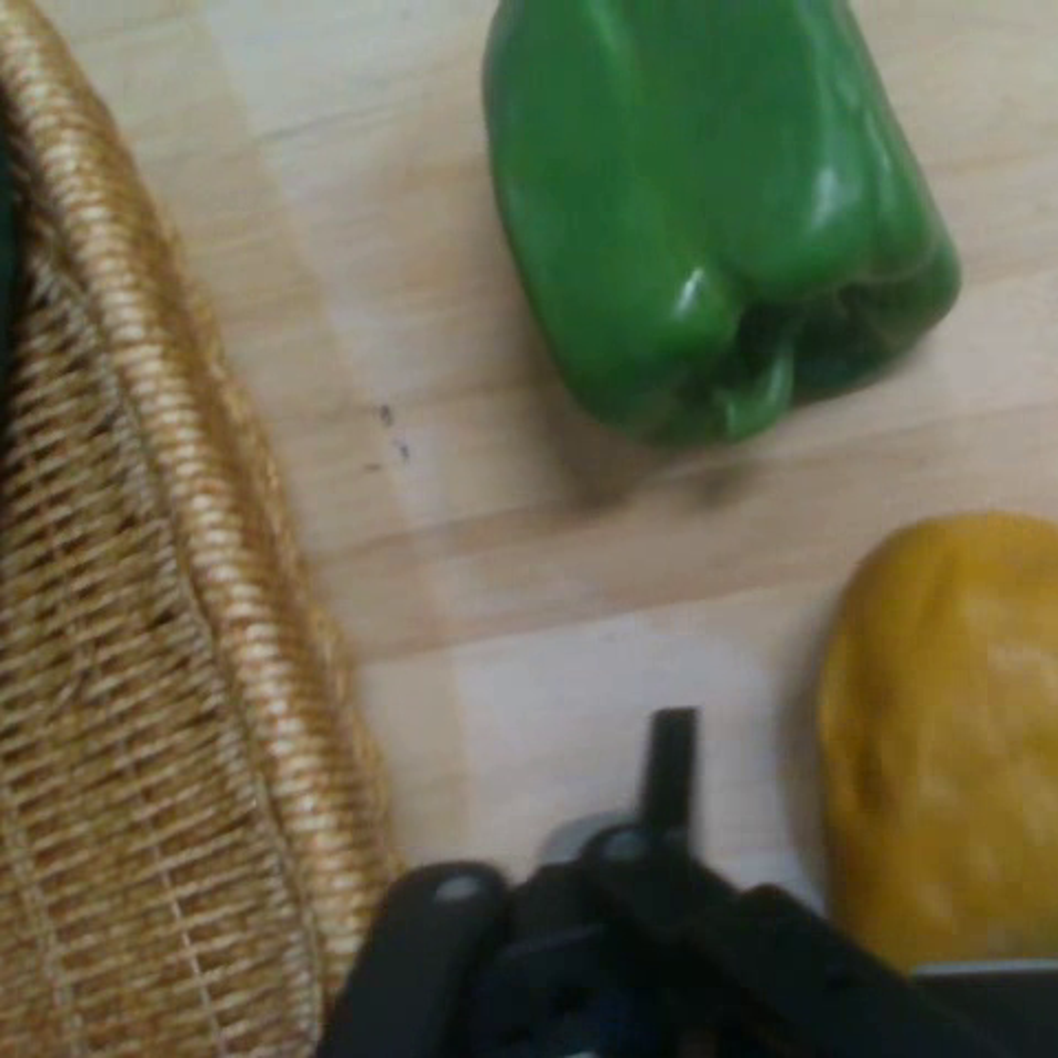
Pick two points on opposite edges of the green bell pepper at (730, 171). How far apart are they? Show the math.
Actual span ≈ 6.2 cm
Opposite edges: (517, 264), (889, 103)
Apparent span = √((889 - 517)² + (264 - 103)²) = 405 px
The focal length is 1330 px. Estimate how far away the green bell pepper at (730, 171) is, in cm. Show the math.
Distance = focal length · actual span / apparent span = 1330 · 6.2 / 405 = 20.4 cm
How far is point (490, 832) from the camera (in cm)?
25.8
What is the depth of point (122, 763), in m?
0.266
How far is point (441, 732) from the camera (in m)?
0.262
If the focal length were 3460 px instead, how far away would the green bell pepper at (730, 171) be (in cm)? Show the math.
Distance = focal length · actual span / apparent span = 3460 · 6.2 / 405 = 53.0 cm
